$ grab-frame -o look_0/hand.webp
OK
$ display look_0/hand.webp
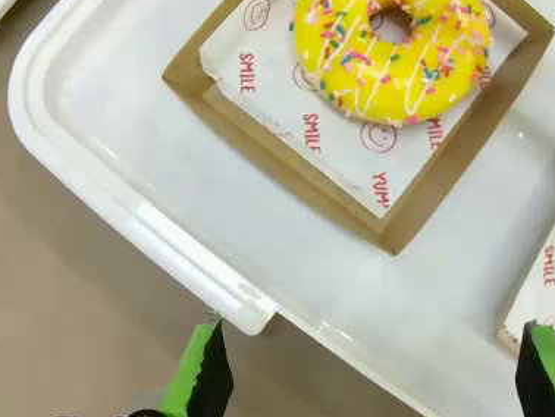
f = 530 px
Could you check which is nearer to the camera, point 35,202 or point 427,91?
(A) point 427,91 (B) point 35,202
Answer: (A) point 427,91
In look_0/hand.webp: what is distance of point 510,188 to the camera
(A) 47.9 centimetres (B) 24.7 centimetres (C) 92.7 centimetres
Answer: (B) 24.7 centimetres
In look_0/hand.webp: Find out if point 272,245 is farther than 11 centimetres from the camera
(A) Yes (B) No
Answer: (A) Yes
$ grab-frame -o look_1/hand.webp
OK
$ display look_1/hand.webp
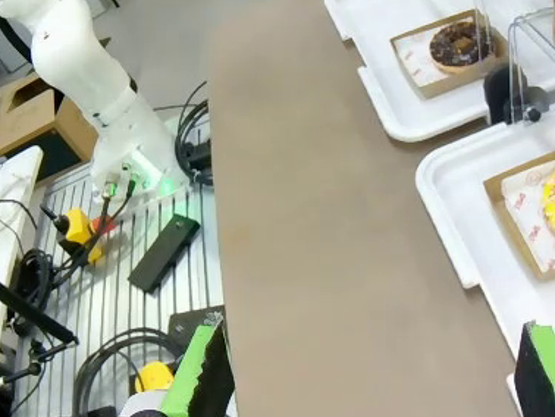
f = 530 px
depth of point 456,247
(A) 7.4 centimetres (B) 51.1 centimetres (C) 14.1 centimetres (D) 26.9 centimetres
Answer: (B) 51.1 centimetres
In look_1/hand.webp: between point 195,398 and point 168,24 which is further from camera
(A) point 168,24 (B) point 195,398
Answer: (A) point 168,24
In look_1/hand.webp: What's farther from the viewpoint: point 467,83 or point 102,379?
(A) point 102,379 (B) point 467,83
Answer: (A) point 102,379
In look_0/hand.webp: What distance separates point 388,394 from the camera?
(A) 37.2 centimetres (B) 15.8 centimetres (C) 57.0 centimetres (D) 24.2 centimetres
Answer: (D) 24.2 centimetres
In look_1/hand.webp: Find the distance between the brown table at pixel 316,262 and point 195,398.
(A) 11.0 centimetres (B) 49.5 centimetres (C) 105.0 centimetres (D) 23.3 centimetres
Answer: (B) 49.5 centimetres
